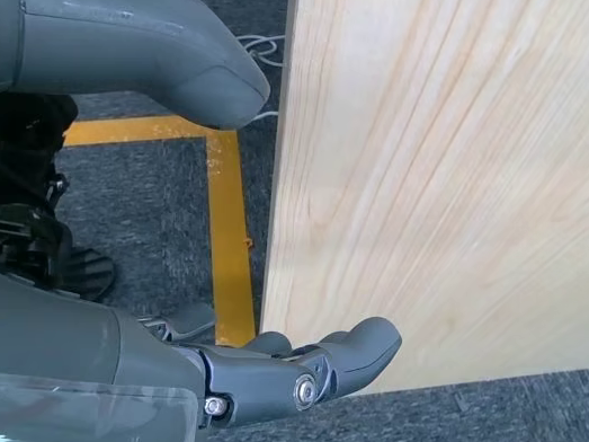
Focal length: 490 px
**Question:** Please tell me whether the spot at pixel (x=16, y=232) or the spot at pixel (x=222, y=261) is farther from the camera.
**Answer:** spot at pixel (x=222, y=261)

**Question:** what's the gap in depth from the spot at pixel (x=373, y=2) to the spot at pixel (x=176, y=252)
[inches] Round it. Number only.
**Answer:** 26

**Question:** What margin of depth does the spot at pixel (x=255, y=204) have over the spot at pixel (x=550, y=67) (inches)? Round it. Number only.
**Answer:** 26

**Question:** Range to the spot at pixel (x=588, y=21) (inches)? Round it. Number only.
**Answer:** 8

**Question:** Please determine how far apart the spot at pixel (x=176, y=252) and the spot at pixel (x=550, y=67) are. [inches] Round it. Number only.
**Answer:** 27

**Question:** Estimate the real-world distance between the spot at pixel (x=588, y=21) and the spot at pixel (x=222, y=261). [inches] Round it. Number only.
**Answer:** 27

